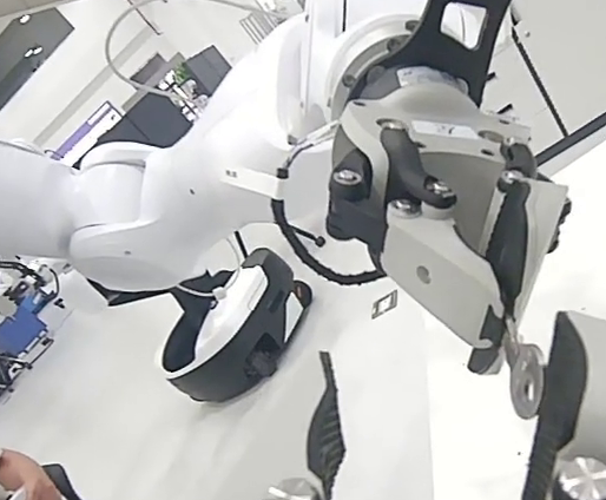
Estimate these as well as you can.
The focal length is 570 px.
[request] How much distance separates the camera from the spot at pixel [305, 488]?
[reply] Its depth is about 8.3 cm.
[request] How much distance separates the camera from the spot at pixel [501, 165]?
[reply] Its depth is about 20.0 cm.
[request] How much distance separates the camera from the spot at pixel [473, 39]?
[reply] Its depth is about 25.5 cm.
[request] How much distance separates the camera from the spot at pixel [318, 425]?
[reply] Its depth is about 10.1 cm.
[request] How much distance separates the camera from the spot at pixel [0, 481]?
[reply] Its depth is about 136.4 cm.
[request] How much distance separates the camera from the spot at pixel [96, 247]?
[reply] Its depth is about 44.6 cm.
